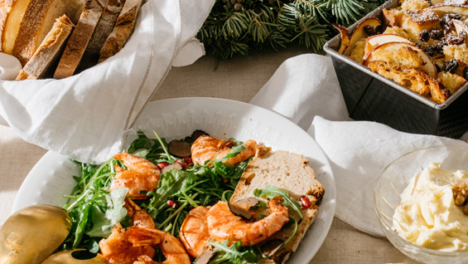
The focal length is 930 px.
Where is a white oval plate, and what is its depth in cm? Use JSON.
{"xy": [180, 127], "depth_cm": 84.6}
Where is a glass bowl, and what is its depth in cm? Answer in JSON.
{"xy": [446, 162], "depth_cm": 79.6}
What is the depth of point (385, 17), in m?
0.881
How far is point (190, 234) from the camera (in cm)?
73.3
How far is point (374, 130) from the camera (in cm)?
82.6
